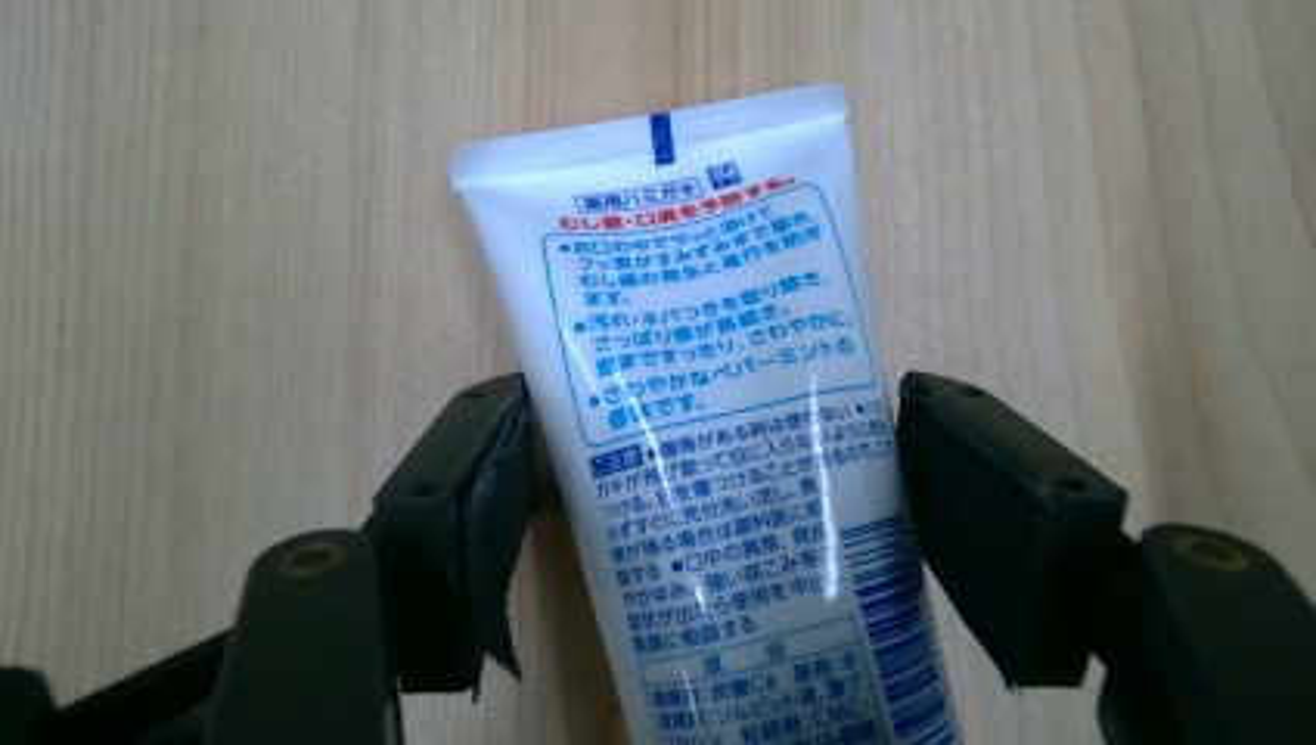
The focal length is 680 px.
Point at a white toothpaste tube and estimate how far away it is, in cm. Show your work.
Position in the image: (699, 374)
Edges: (557, 472), (890, 412)
Span in the image = sqrt((890 - 557)^2 + (472 - 412)^2) = 338 px
Actual span ≈ 4.0 cm
Depth = focal length * actual span / span in the image = 680 * 4.0 / 338 = 8.0 cm
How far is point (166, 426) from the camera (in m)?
0.105
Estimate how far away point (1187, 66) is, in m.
0.117
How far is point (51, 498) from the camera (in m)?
0.103
